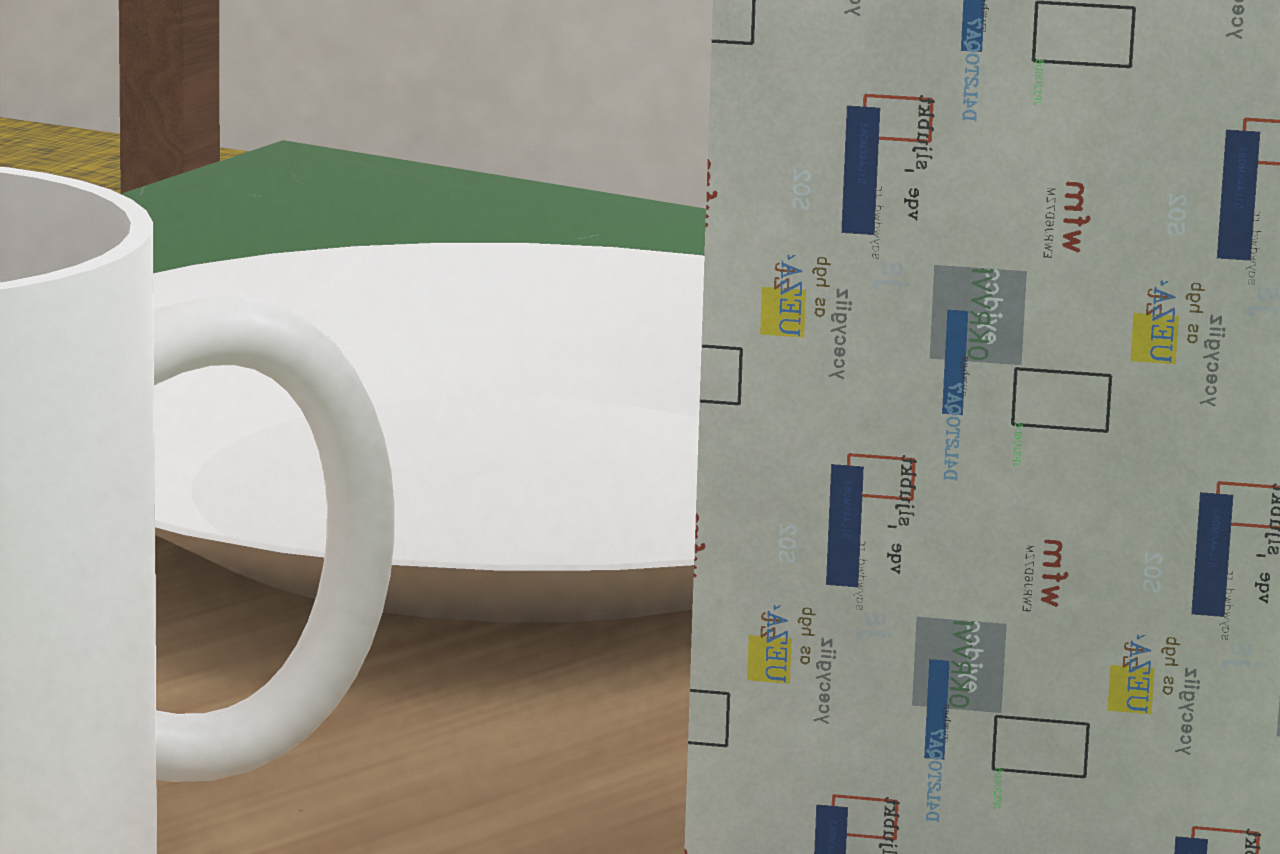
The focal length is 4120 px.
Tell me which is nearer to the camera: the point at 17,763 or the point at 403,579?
the point at 17,763

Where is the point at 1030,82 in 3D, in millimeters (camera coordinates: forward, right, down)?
(553, 52, -46)

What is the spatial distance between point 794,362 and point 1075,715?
64 millimetres

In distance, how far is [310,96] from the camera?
443.5 centimetres

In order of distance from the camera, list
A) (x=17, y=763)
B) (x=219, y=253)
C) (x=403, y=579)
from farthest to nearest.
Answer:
(x=219, y=253)
(x=403, y=579)
(x=17, y=763)

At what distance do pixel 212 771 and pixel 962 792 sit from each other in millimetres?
110

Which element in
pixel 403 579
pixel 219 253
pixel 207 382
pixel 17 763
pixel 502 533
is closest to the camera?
pixel 17 763

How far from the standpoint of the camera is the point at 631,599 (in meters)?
0.723

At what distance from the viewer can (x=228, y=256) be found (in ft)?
3.205

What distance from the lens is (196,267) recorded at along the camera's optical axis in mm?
866

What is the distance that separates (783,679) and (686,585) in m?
0.132

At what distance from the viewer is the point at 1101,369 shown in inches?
22.16

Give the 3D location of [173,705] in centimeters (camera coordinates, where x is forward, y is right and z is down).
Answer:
(69.2, -7.8, 4.7)

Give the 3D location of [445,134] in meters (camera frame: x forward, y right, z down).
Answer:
(4.378, -0.207, -0.311)

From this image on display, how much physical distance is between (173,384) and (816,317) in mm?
289

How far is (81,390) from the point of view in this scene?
552 millimetres

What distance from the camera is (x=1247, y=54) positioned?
54.7 cm

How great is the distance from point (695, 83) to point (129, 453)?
12.118 ft

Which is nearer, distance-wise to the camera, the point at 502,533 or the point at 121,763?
the point at 121,763

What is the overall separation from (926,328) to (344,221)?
1.515 feet

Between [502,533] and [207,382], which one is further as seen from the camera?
[207,382]

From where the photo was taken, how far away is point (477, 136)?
4362 millimetres

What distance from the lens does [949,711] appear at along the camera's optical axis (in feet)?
1.905
